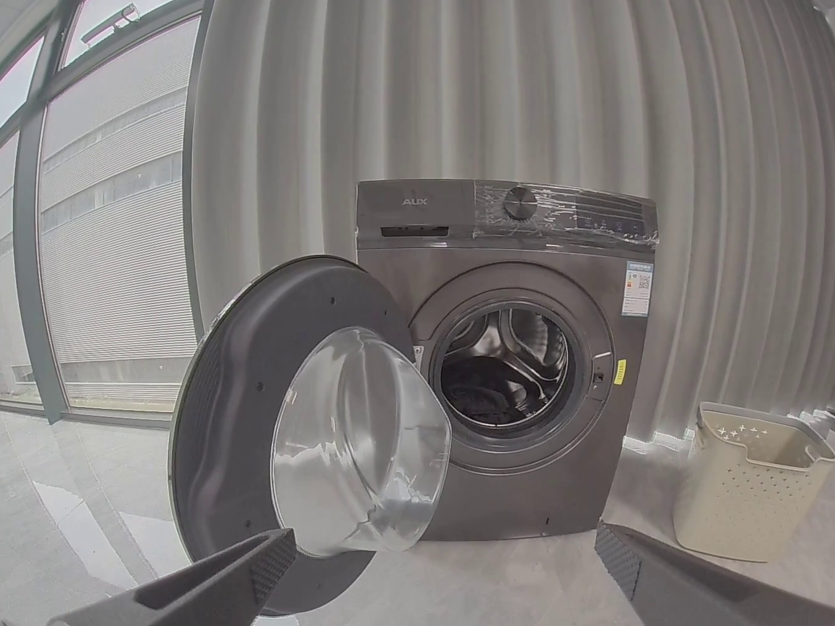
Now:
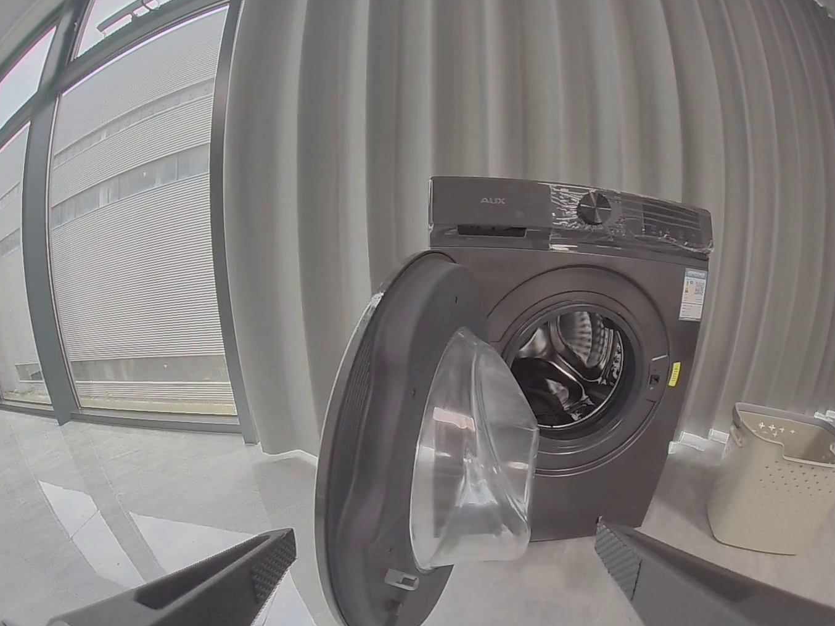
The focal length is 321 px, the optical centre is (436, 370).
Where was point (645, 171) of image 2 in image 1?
[607, 168]
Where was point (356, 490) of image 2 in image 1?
[204, 466]
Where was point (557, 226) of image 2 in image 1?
[480, 223]
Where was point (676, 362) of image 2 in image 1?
[622, 359]
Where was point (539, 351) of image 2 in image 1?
[494, 350]
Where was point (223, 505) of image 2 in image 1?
hidden
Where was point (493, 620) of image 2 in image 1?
[431, 617]
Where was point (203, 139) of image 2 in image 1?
[178, 147]
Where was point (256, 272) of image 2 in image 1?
[223, 276]
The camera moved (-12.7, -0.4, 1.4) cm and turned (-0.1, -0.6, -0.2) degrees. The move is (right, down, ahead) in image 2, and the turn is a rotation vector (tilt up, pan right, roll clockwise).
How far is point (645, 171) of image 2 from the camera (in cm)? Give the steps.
Match in image 1: (607, 168)
Lens distortion: too large to triangulate
Depth ~ 84.7 cm
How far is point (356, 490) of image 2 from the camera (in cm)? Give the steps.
Match in image 1: (204, 466)
Lens distortion: too large to triangulate
Depth ~ 20.0 cm
